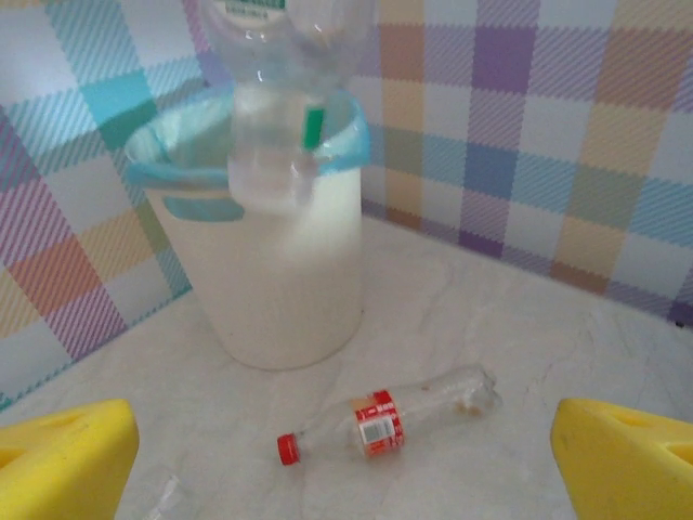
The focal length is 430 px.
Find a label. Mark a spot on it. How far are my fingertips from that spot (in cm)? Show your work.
Where the fingertips would meet: at (344, 422), depth ~ 9.3 cm
Label: at (376, 414), depth ~ 43.4 cm
Ahead = object depth - fingertip depth = 43.4 - 9.3 = 34.1 cm
Right of the fingertips ~ 3.6 cm
Down from the fingertips ~ 12.1 cm
Total distance = sqrt(ahead**2 + right**2 + down**2) = sqrt(34.1**2 + 3.6**2 + 12.1**2) = 36.4 cm
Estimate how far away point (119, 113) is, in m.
0.575
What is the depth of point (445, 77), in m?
0.681
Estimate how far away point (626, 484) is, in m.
0.071
